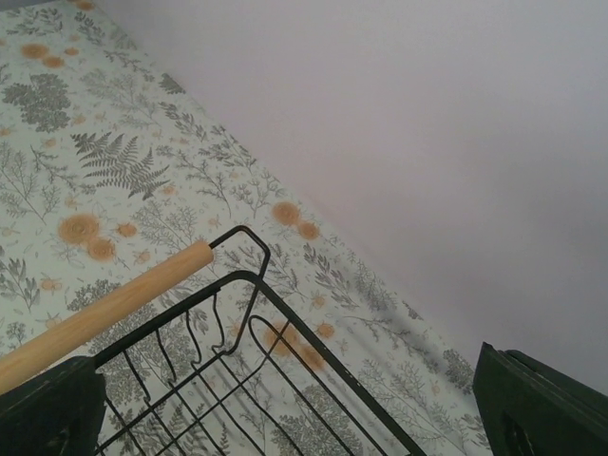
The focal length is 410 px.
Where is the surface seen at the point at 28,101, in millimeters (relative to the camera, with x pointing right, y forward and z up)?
(-405, 582, 186)

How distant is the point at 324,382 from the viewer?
0.454 metres

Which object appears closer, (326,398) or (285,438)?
(285,438)

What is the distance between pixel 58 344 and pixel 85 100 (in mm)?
496

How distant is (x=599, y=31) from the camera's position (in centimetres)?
26.9

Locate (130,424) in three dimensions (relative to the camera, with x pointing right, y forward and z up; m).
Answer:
(-0.162, 0.370, -0.183)

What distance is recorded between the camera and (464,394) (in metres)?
0.483

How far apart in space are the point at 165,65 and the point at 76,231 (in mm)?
341

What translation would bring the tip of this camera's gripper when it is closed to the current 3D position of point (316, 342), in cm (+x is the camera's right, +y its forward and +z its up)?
(1.1, 22.3, -5.4)

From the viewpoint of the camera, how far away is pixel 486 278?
42.9cm

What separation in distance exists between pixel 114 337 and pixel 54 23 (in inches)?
23.23

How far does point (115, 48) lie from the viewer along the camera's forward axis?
690 mm

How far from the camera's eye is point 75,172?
0.531m

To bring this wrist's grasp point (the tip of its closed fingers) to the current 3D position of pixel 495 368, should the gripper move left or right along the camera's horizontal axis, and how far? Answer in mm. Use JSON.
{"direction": "right", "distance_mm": 43}

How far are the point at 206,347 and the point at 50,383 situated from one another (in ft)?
1.271

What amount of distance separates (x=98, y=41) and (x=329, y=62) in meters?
0.483

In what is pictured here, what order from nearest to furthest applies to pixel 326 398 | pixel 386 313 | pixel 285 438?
pixel 285 438 < pixel 326 398 < pixel 386 313

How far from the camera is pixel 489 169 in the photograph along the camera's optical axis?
36.8cm

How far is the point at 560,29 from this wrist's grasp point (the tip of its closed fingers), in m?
0.309

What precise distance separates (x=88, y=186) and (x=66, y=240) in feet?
0.281

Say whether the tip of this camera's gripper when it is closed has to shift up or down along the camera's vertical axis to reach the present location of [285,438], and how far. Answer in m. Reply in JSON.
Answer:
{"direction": "down", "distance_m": 0.180}

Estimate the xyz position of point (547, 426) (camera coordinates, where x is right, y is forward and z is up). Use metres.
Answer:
(0.044, 0.075, -0.036)

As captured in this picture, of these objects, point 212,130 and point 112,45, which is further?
point 112,45

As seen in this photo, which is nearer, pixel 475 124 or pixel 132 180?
pixel 475 124

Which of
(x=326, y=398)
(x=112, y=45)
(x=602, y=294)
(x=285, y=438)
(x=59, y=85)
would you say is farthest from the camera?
(x=112, y=45)

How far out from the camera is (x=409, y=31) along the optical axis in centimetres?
35.7

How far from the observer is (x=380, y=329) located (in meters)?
0.507
